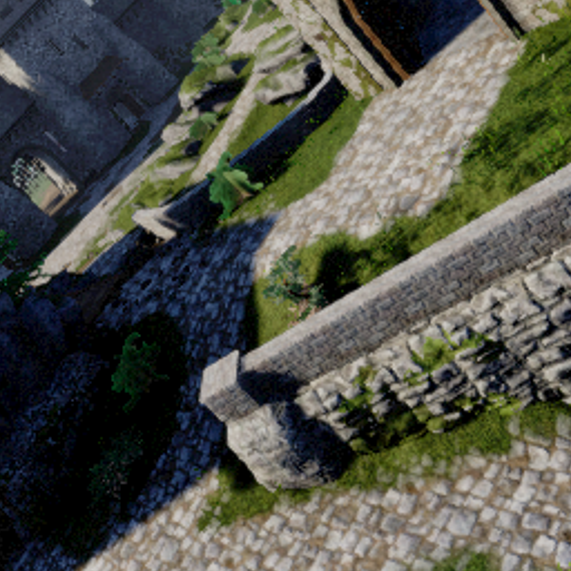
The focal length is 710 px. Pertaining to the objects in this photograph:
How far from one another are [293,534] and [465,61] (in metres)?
11.5

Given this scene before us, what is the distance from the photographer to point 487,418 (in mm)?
14779

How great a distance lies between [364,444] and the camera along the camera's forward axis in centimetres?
1536

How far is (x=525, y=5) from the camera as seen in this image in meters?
16.4

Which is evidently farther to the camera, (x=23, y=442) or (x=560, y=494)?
(x=23, y=442)

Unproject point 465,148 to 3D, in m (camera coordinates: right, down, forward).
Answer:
(3.48, -2.86, 15.41)

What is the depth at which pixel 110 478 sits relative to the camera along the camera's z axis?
17.5 metres

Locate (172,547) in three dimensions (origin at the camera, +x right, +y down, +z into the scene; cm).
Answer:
(-264, 581, 1628)

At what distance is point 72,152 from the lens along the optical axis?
211 ft

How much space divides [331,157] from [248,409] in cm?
751

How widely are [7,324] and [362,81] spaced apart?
12154 mm

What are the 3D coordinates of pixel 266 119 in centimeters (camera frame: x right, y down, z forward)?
(-101, -741, 3156)

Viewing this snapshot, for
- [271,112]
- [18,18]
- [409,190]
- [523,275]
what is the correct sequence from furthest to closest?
[18,18], [271,112], [409,190], [523,275]

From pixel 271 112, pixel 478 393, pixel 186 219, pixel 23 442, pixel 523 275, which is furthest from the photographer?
pixel 271 112

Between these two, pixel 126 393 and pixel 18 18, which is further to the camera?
pixel 18 18

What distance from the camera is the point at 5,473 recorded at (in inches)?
737

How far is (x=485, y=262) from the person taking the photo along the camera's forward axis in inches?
533

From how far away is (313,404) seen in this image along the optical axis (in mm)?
15128

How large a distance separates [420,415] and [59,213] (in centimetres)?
5555

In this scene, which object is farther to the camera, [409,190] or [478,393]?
[409,190]

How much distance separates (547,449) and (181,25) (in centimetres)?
6432

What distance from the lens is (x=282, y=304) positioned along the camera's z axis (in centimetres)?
1721

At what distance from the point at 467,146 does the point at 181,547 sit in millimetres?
10521
